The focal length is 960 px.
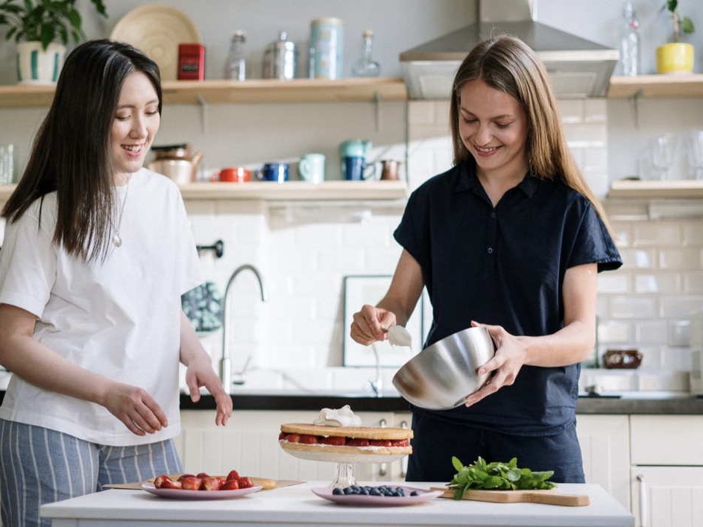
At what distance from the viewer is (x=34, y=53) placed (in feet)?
12.9

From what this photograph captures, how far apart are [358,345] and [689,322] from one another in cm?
127

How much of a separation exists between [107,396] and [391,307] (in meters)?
0.59

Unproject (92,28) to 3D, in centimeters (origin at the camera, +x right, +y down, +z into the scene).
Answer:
(-111, -101, 412)

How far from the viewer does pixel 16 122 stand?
13.5 ft

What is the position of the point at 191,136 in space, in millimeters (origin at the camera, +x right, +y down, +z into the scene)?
(-667, -533, 4018)

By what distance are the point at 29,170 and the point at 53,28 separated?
238 centimetres

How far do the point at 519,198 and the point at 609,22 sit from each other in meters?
2.34

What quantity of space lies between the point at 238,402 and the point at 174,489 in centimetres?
176

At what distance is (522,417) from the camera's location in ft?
5.46

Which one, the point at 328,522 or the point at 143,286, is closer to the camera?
the point at 328,522

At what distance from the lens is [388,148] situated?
12.9 feet

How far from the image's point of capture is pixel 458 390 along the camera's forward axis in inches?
55.7

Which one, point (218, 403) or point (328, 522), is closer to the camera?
point (328, 522)

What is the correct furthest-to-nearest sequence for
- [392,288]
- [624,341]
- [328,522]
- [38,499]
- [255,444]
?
[624,341] → [255,444] → [392,288] → [38,499] → [328,522]

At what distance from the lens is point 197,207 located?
3911 millimetres

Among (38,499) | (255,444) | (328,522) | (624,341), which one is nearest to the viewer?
(328,522)

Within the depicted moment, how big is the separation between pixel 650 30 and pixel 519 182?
235 centimetres

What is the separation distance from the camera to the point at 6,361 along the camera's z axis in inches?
64.5

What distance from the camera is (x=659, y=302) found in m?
3.78

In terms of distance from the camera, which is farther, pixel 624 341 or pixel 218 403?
pixel 624 341

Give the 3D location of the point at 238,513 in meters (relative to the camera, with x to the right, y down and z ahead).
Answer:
(-0.15, 0.32, 1.24)

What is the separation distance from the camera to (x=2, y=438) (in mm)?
1634
